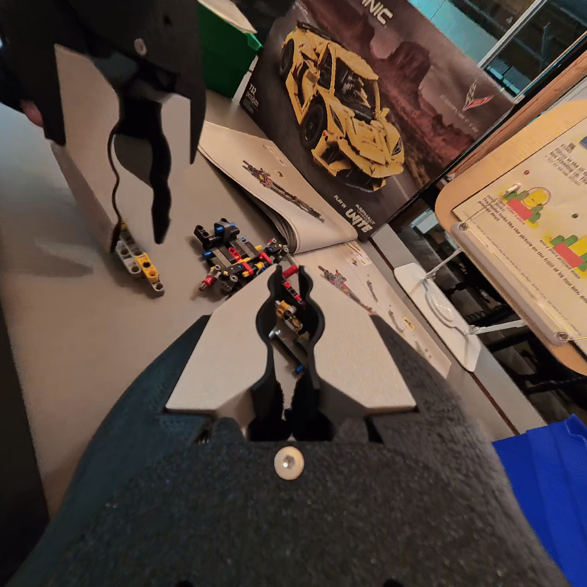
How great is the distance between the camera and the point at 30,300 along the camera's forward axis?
0.144 meters

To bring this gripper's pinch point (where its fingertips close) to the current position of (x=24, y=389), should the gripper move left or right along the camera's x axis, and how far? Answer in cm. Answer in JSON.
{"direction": "left", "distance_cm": 13.4}

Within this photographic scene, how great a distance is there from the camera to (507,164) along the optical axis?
0.371 m

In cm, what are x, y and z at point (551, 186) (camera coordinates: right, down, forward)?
(36.5, -15.1, 34.8)

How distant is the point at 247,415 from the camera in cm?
7.1

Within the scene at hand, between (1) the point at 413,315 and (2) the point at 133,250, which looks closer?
(2) the point at 133,250

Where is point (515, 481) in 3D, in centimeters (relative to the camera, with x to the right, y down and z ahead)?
(24.2, 20.4, 26.8)

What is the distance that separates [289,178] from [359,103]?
0.514ft

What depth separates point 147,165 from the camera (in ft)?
0.587

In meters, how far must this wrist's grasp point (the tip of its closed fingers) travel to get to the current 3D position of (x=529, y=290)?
0.386

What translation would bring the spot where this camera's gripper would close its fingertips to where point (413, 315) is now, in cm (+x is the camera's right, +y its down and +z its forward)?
(21.0, 5.3, 27.6)

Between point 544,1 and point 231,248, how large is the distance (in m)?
4.403

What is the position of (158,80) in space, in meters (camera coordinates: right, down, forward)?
(-0.080, -0.126, 0.146)

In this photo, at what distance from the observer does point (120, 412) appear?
63mm

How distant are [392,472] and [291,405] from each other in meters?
0.164

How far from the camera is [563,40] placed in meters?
2.596

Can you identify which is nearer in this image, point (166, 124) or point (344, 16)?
point (166, 124)

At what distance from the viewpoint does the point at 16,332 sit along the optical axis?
0.436 ft

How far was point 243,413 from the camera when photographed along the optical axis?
69mm

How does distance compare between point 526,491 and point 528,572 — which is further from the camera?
point 526,491

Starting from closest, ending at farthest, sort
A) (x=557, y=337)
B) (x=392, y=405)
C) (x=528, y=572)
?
(x=528, y=572)
(x=392, y=405)
(x=557, y=337)

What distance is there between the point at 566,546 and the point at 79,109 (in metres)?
0.445

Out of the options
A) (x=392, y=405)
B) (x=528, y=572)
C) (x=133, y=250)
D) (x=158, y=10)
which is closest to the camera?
(x=528, y=572)

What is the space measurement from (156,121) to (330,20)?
0.411 metres

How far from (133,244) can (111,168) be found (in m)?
0.065

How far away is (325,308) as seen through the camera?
3.91 inches

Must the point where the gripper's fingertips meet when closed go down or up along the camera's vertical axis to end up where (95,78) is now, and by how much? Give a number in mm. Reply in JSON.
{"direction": "up", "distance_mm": 91}
